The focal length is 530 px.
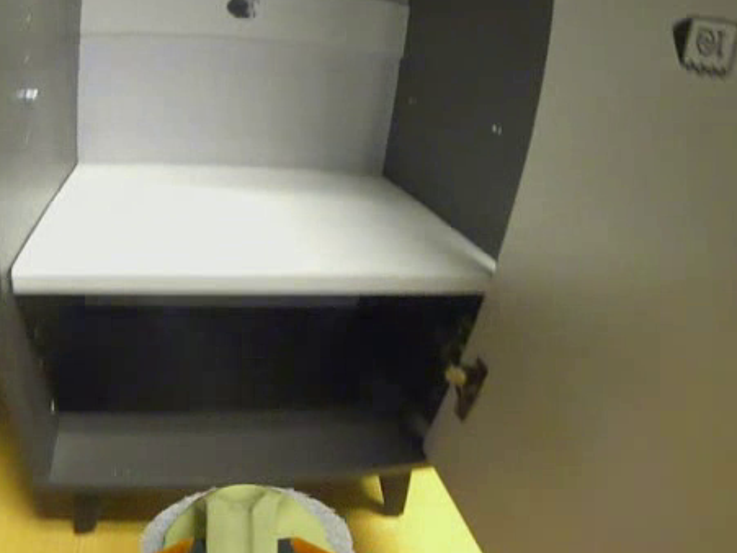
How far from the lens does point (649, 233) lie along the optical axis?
0.861ft

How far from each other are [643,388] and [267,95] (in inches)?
18.97

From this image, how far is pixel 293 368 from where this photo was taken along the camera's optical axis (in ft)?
1.736

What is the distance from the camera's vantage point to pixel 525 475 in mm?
338

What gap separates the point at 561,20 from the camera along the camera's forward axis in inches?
12.18

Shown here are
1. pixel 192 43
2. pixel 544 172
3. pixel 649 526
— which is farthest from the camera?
pixel 192 43

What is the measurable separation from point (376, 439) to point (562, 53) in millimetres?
391

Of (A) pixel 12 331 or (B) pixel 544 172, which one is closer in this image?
(A) pixel 12 331

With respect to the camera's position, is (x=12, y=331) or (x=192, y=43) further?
(x=192, y=43)

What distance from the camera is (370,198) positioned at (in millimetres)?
521

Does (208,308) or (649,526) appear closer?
(649,526)

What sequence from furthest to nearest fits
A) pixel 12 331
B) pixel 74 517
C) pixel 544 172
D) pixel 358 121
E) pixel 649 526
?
pixel 358 121 → pixel 74 517 → pixel 544 172 → pixel 12 331 → pixel 649 526

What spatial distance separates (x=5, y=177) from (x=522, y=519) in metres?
0.431

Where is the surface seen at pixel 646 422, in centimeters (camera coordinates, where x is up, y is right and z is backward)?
(-8.7, 16.2, -25.6)

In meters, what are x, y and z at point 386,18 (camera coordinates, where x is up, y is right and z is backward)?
(0.334, 0.038, -0.539)

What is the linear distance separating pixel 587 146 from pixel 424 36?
30.1 centimetres

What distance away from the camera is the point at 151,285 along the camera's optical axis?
29.4 centimetres

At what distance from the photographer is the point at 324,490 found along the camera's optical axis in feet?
1.745

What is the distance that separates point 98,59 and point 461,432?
540 millimetres

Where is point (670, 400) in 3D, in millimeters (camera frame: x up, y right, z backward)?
(-70, 168, -242)

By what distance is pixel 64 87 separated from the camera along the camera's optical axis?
386 mm

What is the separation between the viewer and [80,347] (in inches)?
18.78

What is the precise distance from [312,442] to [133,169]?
1.188 feet
